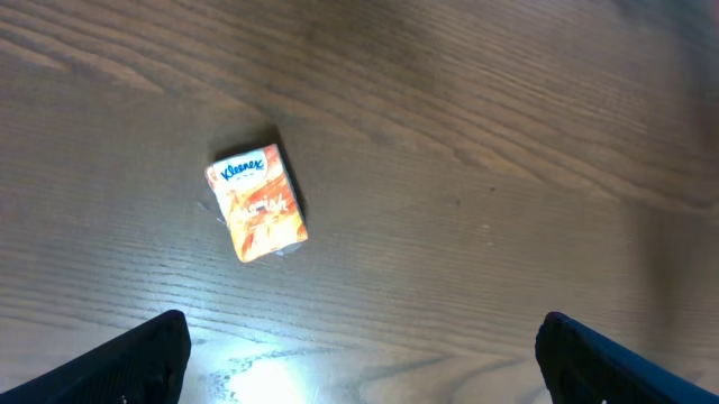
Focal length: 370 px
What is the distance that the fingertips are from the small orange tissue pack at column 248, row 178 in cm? 18.6
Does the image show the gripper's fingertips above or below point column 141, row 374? above
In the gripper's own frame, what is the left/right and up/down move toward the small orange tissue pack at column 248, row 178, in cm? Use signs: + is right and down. [-7.9, 2.5]
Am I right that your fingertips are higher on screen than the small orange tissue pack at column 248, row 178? no
